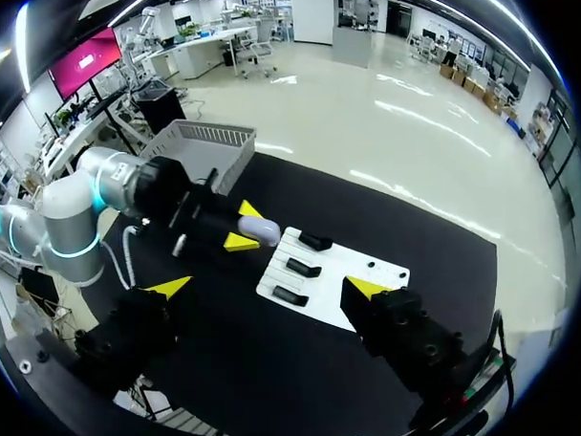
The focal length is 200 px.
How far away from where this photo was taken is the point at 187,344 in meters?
0.314

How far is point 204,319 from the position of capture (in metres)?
0.343

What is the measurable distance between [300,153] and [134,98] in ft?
7.071

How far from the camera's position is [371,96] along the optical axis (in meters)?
2.163

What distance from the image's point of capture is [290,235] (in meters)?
0.427

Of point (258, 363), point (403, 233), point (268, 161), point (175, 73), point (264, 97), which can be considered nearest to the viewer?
point (258, 363)

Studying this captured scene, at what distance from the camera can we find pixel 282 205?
469 mm

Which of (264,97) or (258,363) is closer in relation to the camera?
(258,363)

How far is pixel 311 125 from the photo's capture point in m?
1.821

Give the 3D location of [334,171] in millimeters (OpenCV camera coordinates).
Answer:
(347, -356, 1518)

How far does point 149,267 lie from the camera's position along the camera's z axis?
1.286 ft

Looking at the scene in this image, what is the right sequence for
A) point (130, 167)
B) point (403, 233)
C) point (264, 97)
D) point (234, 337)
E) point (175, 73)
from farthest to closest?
1. point (175, 73)
2. point (264, 97)
3. point (403, 233)
4. point (234, 337)
5. point (130, 167)

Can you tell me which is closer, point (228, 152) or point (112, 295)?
point (112, 295)

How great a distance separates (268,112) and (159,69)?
10.177 ft

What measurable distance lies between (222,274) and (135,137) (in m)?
2.354

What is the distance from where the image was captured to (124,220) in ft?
1.492

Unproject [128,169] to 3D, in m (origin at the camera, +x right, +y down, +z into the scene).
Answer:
(-0.225, -0.066, 0.210)

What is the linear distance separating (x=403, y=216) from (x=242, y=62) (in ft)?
12.178

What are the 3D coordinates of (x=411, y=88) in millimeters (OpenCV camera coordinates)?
(2081, -2118, 2416)

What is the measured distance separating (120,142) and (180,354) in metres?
2.586

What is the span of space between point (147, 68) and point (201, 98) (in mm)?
2148

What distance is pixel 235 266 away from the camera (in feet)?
1.311

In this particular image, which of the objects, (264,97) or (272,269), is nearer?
(272,269)
